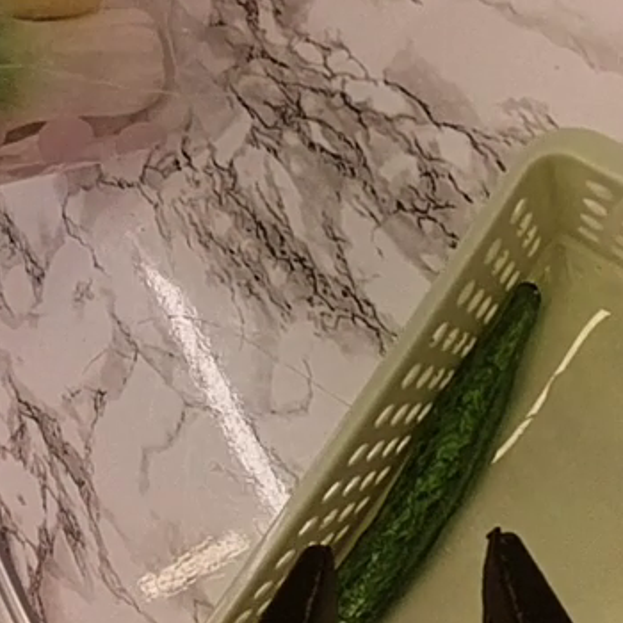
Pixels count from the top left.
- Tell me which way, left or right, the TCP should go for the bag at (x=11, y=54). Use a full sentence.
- Relative to the end effector, the bag at (x=11, y=54) falls on the left.
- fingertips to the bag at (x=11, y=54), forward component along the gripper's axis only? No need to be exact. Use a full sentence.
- The gripper's remaining advance to be level with the bag at (x=11, y=54) is 6 inches.
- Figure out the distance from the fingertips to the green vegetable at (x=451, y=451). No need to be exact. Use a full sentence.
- The separation between the fingertips and the green vegetable at (x=451, y=451) measures 5 inches.
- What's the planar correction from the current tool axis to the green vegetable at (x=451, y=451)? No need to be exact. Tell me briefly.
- You'd move 1 inch right and 3 inches down.
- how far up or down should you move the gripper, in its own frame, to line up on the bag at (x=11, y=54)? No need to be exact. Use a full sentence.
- The up/down offset of the bag at (x=11, y=54) from the tool axis, in the end effector's frame, is 3 inches up.
